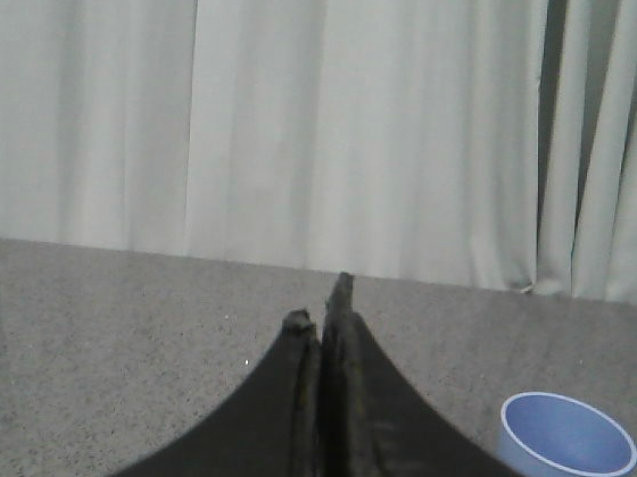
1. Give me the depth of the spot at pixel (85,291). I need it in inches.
27.7 inches or so.
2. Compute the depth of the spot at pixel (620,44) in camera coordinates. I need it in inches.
It's 28.2 inches away.
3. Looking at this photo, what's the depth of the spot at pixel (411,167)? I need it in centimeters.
It's about 78.6 centimeters away.
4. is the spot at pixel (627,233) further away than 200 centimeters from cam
no
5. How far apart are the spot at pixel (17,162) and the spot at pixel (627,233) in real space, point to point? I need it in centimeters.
About 88.6 centimeters apart.
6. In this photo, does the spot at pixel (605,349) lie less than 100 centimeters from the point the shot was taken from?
yes
